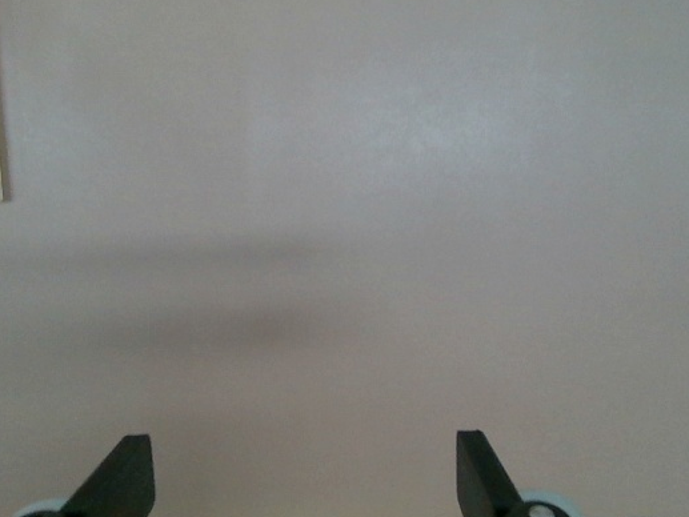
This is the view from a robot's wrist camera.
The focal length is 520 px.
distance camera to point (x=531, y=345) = 64 cm
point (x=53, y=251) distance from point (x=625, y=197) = 70 cm
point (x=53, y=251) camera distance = 63 cm
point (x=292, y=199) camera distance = 62 cm
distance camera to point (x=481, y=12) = 58 cm
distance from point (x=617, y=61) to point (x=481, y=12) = 17 cm
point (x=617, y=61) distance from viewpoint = 59 cm
